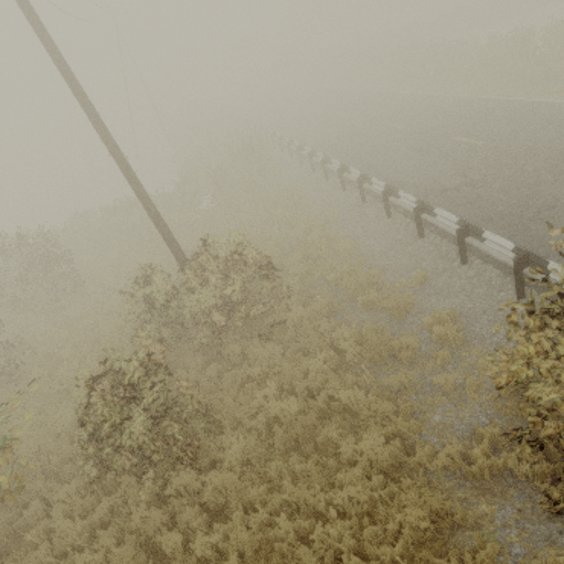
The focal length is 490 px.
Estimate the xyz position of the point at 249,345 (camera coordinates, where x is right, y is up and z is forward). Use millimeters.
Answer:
(-791, -1526, 11269)

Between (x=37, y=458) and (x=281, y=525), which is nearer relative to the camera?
(x=281, y=525)

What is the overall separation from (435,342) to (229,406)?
3998mm

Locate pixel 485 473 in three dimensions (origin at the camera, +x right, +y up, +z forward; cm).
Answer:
(253, -242, 605)

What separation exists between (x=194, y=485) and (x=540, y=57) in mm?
25606

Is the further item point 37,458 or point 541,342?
point 37,458

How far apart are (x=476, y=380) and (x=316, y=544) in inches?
150

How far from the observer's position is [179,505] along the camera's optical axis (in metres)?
7.48

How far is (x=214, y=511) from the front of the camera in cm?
743

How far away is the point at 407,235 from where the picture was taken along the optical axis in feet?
44.4

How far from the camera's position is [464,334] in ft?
29.9

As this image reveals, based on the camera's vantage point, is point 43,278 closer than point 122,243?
Yes

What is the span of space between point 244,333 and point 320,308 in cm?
189

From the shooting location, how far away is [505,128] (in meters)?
17.6

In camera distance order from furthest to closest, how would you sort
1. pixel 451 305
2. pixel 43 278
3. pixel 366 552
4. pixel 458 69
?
pixel 458 69 → pixel 43 278 → pixel 451 305 → pixel 366 552

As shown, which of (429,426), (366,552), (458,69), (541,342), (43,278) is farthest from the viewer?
(458,69)

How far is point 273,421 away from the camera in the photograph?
8743mm

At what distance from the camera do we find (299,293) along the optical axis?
1230 cm

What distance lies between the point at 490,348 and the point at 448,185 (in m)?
7.63

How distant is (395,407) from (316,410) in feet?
5.68

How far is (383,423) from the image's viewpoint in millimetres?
7486
